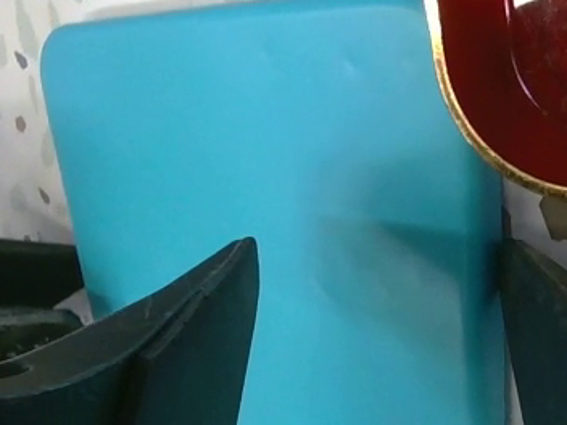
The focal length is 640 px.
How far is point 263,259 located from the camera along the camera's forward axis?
190 mm

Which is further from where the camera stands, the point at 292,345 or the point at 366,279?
the point at 292,345

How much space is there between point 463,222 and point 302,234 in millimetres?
51

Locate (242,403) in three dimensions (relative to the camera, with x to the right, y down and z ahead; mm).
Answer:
(-13, 63, 216)

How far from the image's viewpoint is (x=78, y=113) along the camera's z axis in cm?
24.0

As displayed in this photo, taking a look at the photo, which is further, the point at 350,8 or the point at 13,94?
the point at 13,94

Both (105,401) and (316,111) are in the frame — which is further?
(316,111)

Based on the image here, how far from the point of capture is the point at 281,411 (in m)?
0.20

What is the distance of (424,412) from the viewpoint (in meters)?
0.16

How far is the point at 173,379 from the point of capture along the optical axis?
3.70 inches

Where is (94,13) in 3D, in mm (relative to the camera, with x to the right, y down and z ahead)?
(-70, -75, 248)

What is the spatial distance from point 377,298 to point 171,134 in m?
0.09

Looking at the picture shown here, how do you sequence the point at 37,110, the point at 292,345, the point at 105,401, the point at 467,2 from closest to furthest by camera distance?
the point at 105,401, the point at 467,2, the point at 292,345, the point at 37,110

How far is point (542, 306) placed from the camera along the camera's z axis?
0.344ft

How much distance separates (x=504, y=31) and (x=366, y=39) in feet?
0.10

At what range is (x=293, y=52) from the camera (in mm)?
160

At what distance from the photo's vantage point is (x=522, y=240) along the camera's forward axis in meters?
0.14

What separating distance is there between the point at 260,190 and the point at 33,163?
6.84 inches

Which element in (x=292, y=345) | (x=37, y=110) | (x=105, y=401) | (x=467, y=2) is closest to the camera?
(x=105, y=401)

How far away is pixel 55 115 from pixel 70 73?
0.84 inches

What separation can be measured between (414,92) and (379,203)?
0.03 meters

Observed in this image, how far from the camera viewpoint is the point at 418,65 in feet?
0.45

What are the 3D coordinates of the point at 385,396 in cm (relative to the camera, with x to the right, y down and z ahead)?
(2.7, 4.9, 16.8)
